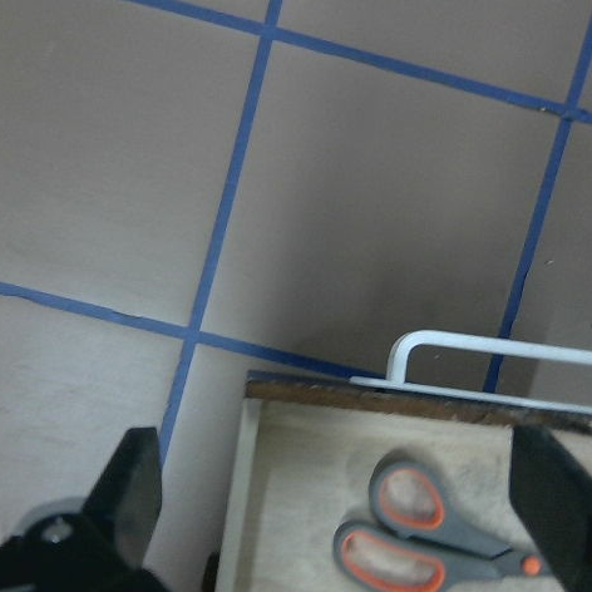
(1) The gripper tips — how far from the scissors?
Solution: approx. 23.2 centimeters
